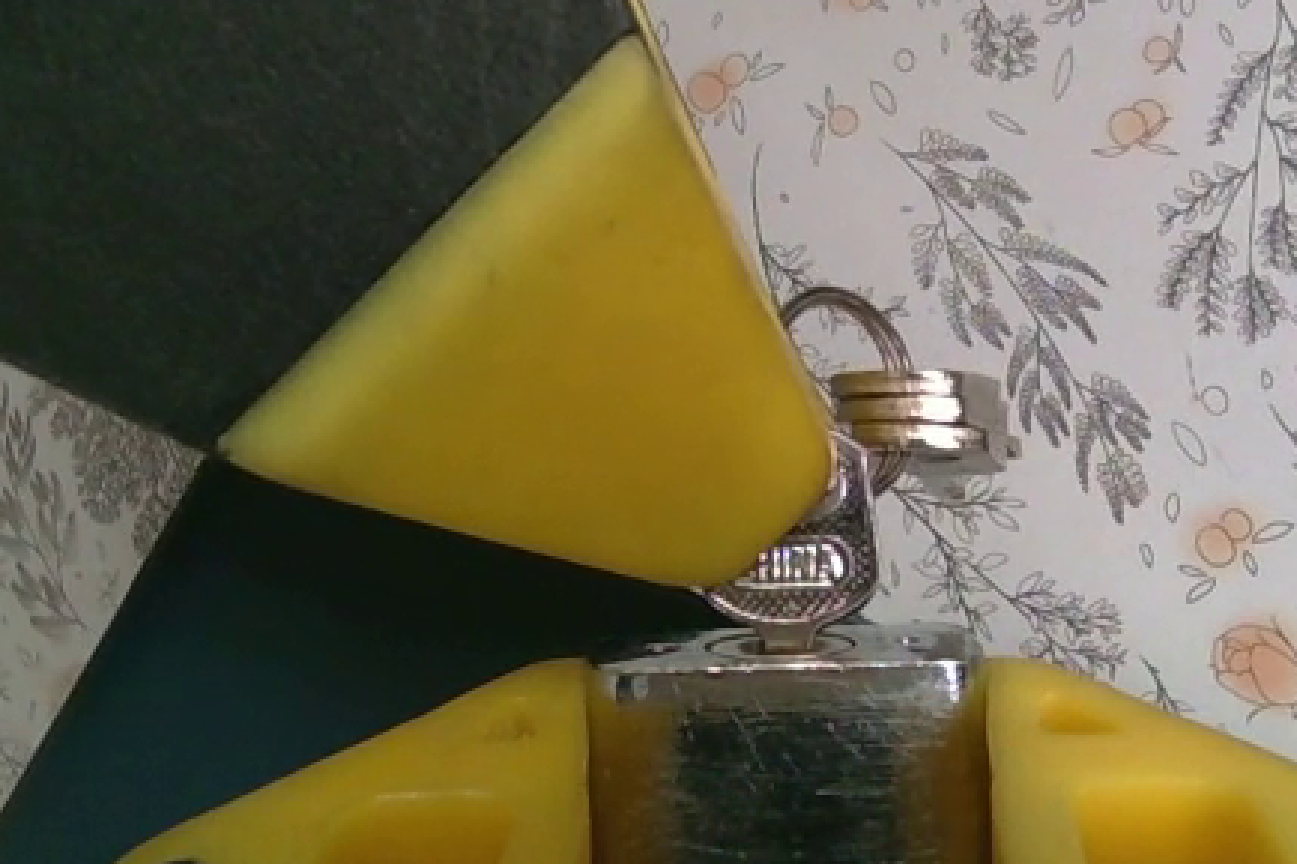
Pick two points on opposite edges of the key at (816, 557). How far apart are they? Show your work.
True size ~ 1.4 cm
Opposite edges: (755, 631), (871, 491)
Size in pixels = sqrt((871 - 755)**2 + (631 - 491)**2) = 182 px
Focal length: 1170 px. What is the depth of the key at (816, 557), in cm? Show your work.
Depth = focal length * true size / size in pixels = 1170 * 1.4 / 182 = 9.0 cm
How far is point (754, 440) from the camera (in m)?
0.082
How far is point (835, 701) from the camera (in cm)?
8.1
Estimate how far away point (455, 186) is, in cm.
6.7
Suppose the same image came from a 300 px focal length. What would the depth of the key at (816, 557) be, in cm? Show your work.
Depth = focal length * true size / size in pixels = 300 * 1.4 / 182 = 2.3 cm
